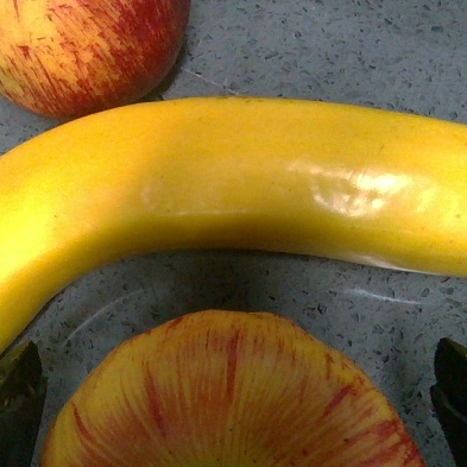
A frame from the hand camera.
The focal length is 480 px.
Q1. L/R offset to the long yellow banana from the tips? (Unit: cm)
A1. With respect to the gripper tips, the lateral displacement of the long yellow banana is 0.2 cm to the left.

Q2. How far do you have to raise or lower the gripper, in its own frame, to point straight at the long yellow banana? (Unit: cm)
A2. Measured in the wrist cam image, the long yellow banana's vertical distance from the end effector's aim line is 2.2 cm up.

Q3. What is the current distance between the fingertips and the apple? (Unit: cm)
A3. The gap between the jaw tips and the apple is about 3.3 cm.

